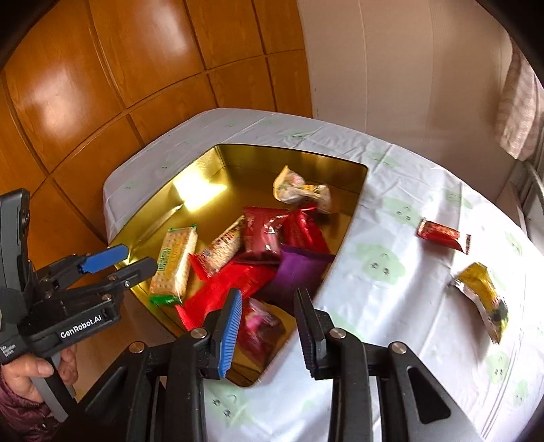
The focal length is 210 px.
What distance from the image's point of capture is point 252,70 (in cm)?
81.7

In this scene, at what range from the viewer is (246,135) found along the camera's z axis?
469 millimetres

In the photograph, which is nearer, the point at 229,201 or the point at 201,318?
the point at 201,318

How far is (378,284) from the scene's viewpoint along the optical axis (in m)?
0.20

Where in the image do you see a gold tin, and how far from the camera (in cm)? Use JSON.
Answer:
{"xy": [238, 160], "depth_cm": 36.2}

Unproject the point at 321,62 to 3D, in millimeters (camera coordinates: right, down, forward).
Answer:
(352, -1129, 956)

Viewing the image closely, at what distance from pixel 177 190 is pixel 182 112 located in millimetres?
638

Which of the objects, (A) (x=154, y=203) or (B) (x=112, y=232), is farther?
(B) (x=112, y=232)

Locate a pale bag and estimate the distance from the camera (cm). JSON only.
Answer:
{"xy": [299, 192], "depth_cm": 24.7}

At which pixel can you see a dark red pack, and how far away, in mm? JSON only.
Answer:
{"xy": [264, 235], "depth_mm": 224}

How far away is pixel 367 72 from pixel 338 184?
113.8 centimetres

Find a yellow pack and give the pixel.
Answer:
(483, 289)

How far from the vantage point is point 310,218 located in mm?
251

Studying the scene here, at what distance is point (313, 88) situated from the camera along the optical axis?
3.824 ft

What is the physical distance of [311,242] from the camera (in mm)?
225

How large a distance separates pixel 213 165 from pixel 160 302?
10.27 inches

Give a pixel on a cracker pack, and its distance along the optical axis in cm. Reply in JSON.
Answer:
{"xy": [172, 264], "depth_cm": 23.2}

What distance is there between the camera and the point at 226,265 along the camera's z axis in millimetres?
231

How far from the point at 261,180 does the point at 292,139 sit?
0.489 ft

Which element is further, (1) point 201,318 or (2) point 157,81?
(2) point 157,81

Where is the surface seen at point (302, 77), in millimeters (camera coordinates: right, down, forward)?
(235, -1054, 1068)

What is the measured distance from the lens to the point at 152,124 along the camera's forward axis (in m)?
0.65

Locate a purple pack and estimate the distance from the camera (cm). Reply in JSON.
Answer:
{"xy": [296, 272], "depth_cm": 18.9}
